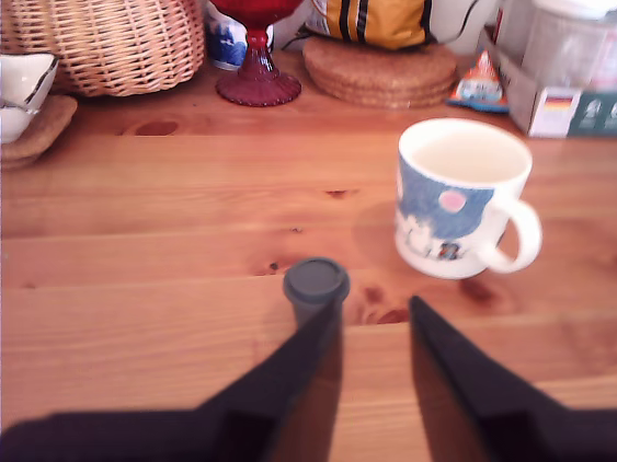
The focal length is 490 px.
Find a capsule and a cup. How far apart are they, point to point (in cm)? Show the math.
Capsule: at (315, 283), depth ≈ 26.4 cm
Cup: at (460, 200), depth ≈ 28.9 cm
Offset in the image plane ≈ 9.4 cm
Depth offset = 28.9 − 26.4 = 2.5 cm
Straight-line distance = √(offset in the image plane² + depth offset²) = √(9.4² + 2.5²) = 9.7 cm
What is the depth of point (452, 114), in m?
0.540
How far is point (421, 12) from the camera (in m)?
0.557
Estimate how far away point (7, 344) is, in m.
0.270
